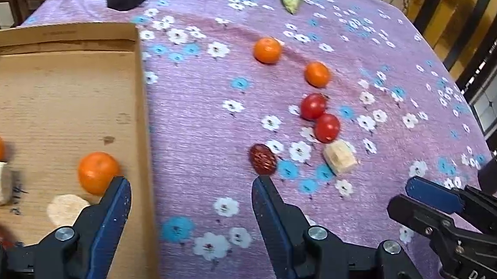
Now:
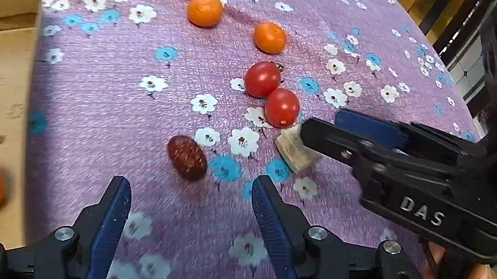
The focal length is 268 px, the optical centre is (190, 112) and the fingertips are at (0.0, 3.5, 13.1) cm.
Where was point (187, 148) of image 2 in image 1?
[265, 153]
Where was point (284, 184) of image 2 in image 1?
[329, 183]
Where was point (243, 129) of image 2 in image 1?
[300, 143]
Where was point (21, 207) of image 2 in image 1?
[140, 191]
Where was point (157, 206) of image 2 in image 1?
[241, 194]
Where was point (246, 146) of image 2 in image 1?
[301, 155]
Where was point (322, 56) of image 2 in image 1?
[357, 89]
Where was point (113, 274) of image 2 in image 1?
[207, 243]
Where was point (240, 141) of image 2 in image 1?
[298, 151]
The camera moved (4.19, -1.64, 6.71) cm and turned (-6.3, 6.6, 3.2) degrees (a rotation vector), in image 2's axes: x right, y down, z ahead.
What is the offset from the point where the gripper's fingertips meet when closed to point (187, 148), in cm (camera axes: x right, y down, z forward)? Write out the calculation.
In image 1: (265, 153)
Lens distortion: too large to triangulate
Depth by eye ≈ 17.0 cm
Right of the camera = (x - centre x) · depth / focal length = (187 - 190) · 17.0 / 268 = -0.2 cm
Down from the camera = (y - centre y) · depth / focal length = (148 - 112) · 17.0 / 268 = 2.3 cm
Offset = (right, down, depth) - fingertips = (-0.2, 2.3, 17.0) - (0.0, 3.5, 13.1) = (-0.2, -1.2, 3.9) cm
If I closed now, would that point be between the fingertips? no
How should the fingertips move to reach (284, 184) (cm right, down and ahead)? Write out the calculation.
In image 1: (329, 183)
Lens distortion: too large to triangulate
Depth by eye ≈ 18.3 cm
Right of the camera ≈ 6.9 cm
Down from the camera ≈ 5.3 cm
Offset = (right, down, depth) - fingertips = (6.9, 5.3, 18.3) - (0.0, 3.5, 13.1) = (6.9, 1.8, 5.2) cm
If I closed now, would that point be between the fingertips? no
